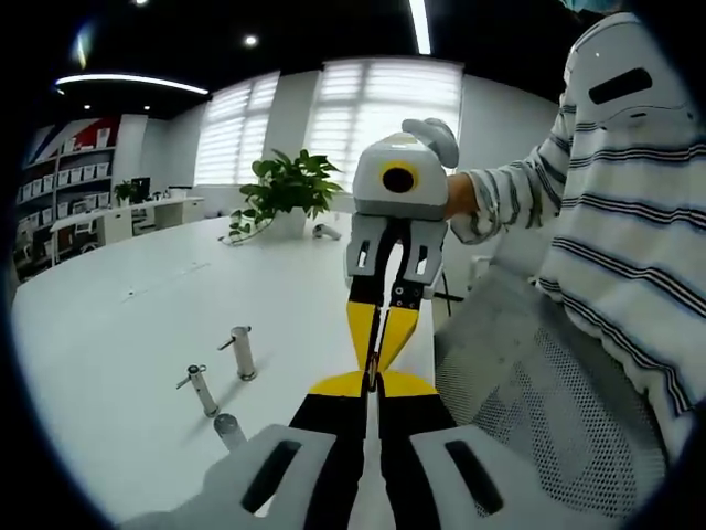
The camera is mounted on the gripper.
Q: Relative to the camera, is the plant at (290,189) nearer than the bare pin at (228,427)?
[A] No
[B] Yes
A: [A]
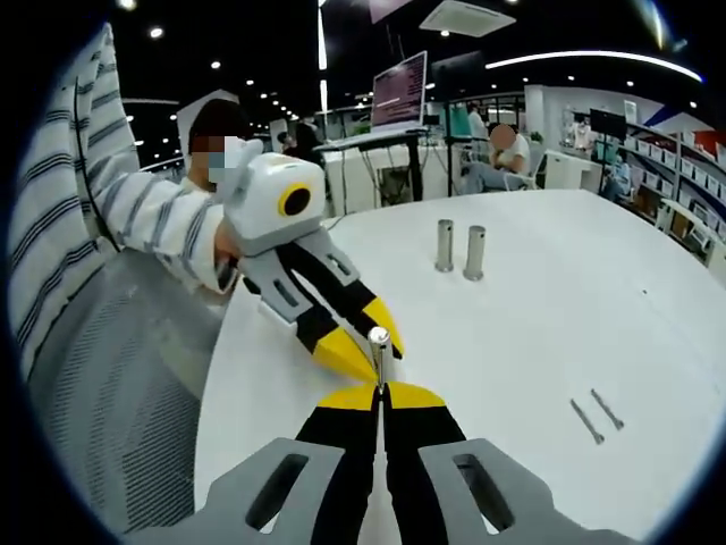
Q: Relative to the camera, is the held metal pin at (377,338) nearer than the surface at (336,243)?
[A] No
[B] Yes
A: [B]
